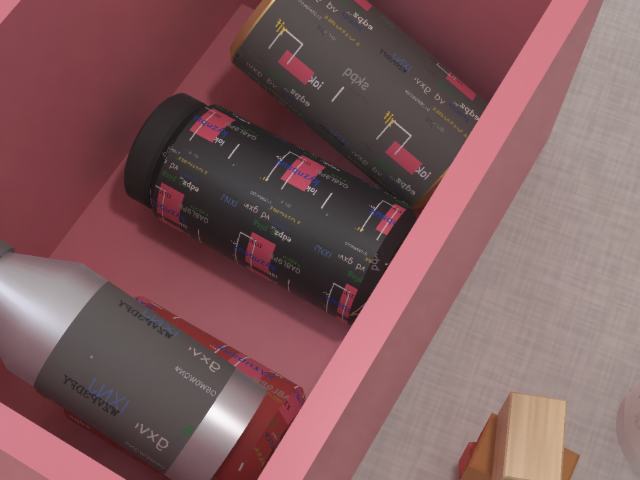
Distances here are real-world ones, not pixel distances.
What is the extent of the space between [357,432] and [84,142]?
8.00 inches

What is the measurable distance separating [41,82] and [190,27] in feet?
0.427

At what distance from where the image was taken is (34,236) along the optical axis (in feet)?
1.764

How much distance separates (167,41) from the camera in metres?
0.566

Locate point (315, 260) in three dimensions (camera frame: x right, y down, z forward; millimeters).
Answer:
(-2, 9, 506)

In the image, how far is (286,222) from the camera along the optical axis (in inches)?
19.99

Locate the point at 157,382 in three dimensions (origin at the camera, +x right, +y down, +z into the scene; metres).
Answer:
(-0.060, 0.053, 0.413)

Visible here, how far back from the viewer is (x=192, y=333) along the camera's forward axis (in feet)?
1.614

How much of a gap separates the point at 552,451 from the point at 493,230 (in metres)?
0.170

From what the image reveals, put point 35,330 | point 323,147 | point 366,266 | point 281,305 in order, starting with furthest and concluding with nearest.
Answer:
point 323,147
point 281,305
point 366,266
point 35,330

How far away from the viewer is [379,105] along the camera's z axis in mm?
521

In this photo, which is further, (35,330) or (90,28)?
(90,28)

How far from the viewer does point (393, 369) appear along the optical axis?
1.464 ft

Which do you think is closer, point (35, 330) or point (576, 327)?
point (35, 330)

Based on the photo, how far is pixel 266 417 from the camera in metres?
0.466

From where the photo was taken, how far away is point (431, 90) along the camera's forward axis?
525 millimetres

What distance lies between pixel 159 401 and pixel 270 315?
0.147 metres
